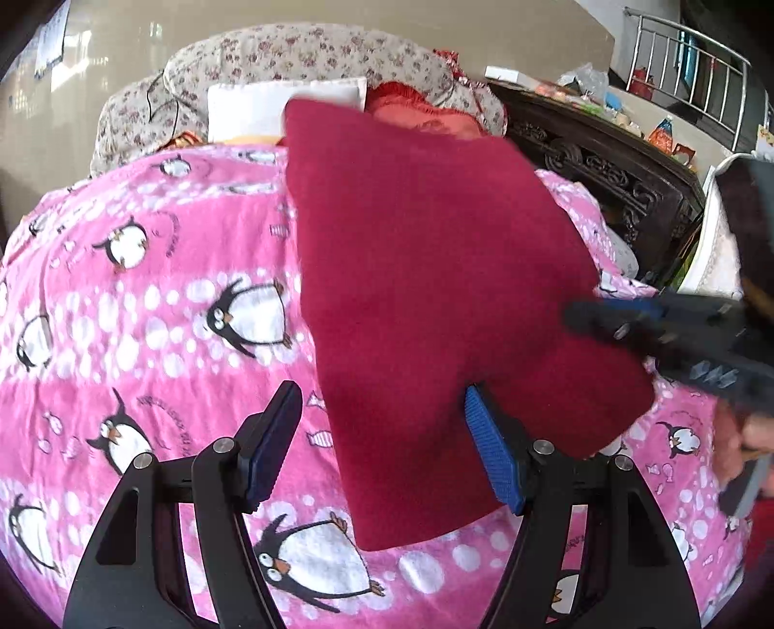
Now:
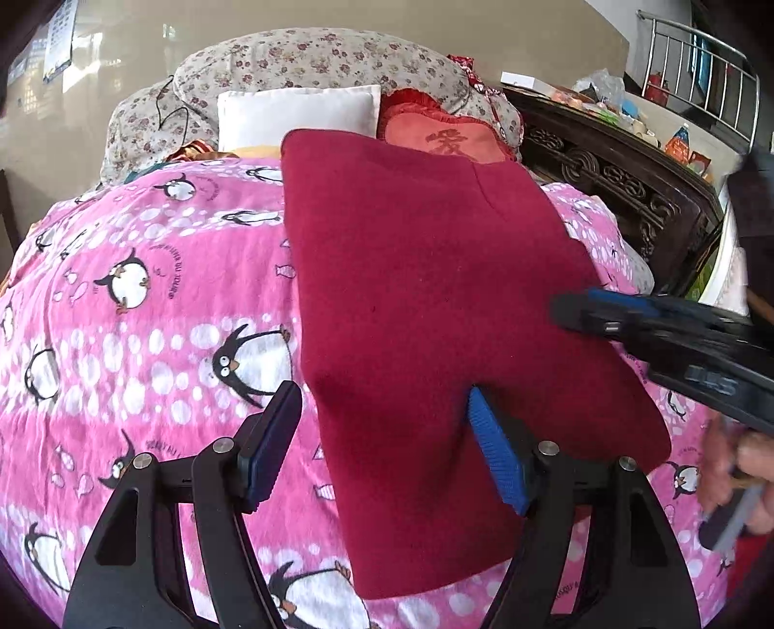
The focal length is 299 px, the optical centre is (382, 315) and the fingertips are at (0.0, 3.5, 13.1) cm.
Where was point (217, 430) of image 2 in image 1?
[210, 381]
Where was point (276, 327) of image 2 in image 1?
[270, 281]
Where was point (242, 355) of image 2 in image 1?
[236, 308]
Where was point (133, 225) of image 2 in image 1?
[131, 197]
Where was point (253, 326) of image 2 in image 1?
[247, 280]
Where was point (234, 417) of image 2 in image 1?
[227, 368]
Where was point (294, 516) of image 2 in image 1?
[287, 467]
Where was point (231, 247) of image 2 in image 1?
[228, 212]
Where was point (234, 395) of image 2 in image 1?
[227, 345]
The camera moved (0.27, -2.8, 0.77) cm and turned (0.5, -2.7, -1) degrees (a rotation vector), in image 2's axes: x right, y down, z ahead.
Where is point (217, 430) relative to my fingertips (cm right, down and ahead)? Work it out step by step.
Same point in image 1: (210, 381)
Lens distortion: too large to triangulate
Depth by eye ~ 14.1 cm
Right of the camera ~ -9.3 cm
Down from the camera ~ 6.5 cm
From the fingertips = (right, down, depth) - fingertips = (-9.3, 6.5, 14.1) - (0.0, 3.5, 13.1) = (-9.3, 3.0, 1.0) cm
Between the fingers? no
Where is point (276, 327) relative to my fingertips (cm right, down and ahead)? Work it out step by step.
Same point in image 1: (270, 281)
Lens distortion: small
With the camera's turn undone = (270, 281) rotated by (-0.5, 2.7, 1) degrees = (286, 282)
Disparity in y = 282 - 327 = -45 px
Pixels from centre = 282 - 315 = -33 px
Depth = (focal length * move down - pixels from centre * move ahead) / disparity = (299 * (-2.8) - (-33) * 0.77) / (-45) = (-837.2 - (-25.41)) / (-45) = -811.79 / (-45) = 18.0 cm
Right of the camera ~ -6.6 cm
Down from the camera ~ 0.8 cm
From the fingertips = (right, down, depth) - fingertips = (-6.6, 0.8, 18.0) - (0.0, 3.5, 13.1) = (-6.6, -2.7, 4.9) cm
Between the fingers? no
